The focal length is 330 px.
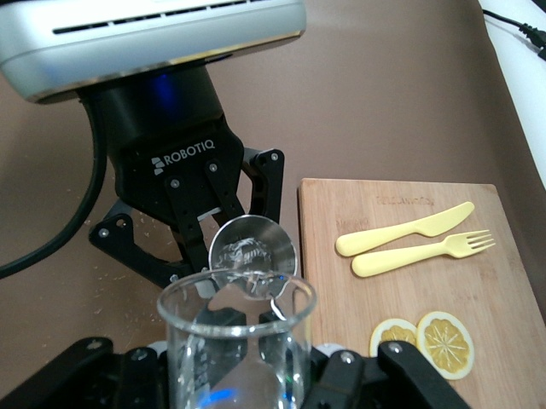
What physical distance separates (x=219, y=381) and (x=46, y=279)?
300 millimetres

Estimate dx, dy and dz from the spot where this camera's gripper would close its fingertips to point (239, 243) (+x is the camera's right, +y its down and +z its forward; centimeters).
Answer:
(-1.1, -3.7, 3.6)

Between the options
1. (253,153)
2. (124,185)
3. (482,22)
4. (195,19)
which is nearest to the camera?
(195,19)

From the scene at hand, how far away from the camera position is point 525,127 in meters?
0.469

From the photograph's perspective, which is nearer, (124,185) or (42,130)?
(124,185)

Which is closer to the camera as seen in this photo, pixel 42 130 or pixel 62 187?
pixel 62 187

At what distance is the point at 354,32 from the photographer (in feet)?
1.685

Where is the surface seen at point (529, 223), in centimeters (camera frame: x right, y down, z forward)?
(31.0, 2.2, 39.9)

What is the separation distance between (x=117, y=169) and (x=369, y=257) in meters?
0.244

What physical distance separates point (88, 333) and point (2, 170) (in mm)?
207

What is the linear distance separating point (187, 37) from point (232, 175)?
0.348 feet

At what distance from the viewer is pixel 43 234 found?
331 mm

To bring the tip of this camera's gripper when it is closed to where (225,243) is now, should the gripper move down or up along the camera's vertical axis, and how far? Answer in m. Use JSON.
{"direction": "up", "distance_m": 0.038}

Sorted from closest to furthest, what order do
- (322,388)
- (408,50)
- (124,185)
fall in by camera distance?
(322,388) < (124,185) < (408,50)

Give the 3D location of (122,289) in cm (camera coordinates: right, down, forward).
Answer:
(-14.8, 8.1, 31.8)

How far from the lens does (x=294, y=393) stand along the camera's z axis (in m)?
0.090

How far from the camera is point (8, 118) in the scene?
383 mm

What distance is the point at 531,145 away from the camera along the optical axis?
1.493 ft

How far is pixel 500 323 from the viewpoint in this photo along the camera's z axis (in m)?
0.325

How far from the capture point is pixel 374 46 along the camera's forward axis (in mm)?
505

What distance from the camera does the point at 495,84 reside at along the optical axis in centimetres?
49.8

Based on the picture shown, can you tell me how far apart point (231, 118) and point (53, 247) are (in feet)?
0.937

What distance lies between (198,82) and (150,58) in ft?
0.252

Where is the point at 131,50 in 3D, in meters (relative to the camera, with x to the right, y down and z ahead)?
(-0.048, -0.052, 0.110)

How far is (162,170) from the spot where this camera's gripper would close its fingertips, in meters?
0.103

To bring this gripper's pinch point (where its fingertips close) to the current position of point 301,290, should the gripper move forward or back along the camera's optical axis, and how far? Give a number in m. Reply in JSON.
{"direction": "back", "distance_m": 0.019}

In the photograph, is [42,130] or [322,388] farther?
[42,130]
